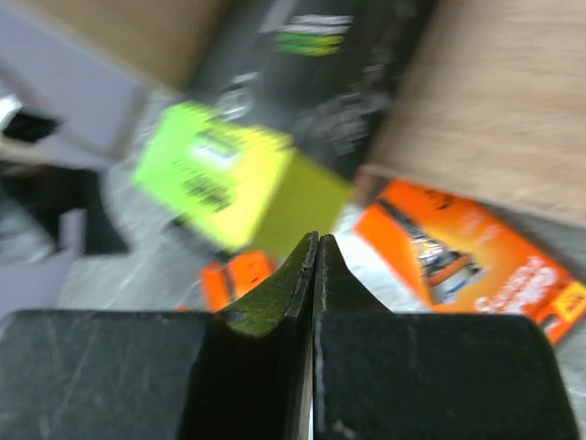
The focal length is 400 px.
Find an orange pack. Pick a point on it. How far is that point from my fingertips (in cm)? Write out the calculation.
Where the fingertips would meet: pixel (318, 243), depth: about 14.9 cm
Orange pack: pixel (461, 259), depth: about 35.2 cm
Ahead = object depth - fingertip depth = 35.2 - 14.9 = 20.3 cm
Right of the fingertips: about 11.9 cm
Down from the fingertips: about 4.0 cm
Distance = sqrt(ahead^2 + right^2 + down^2) = sqrt(20.3^2 + 11.9^2 + 4.0^2) = 23.9 cm
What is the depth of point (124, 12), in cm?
20.6
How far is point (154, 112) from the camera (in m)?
0.76
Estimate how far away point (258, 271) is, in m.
0.47
